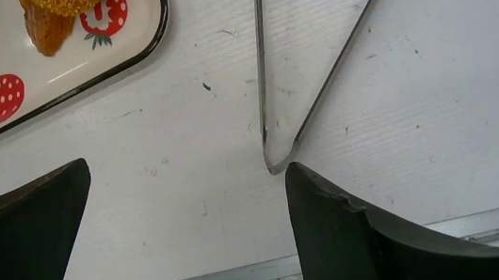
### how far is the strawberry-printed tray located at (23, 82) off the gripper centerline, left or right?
16.3 cm left

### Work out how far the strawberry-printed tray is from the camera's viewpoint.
roughly 34.4 cm

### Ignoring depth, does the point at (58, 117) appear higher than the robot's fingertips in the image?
yes

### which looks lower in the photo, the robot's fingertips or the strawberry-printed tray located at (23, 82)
the robot's fingertips

